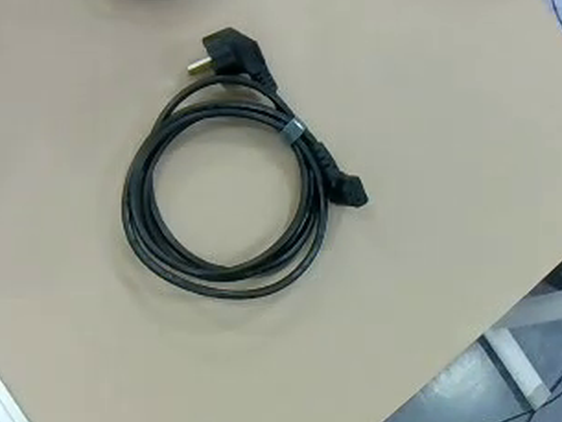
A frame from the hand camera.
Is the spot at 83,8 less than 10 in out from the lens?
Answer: No.
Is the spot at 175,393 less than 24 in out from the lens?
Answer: Yes.
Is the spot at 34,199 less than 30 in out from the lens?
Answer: Yes.
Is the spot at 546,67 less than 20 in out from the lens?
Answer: No.
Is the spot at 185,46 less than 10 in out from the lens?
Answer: No.
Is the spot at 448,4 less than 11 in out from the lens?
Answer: No.
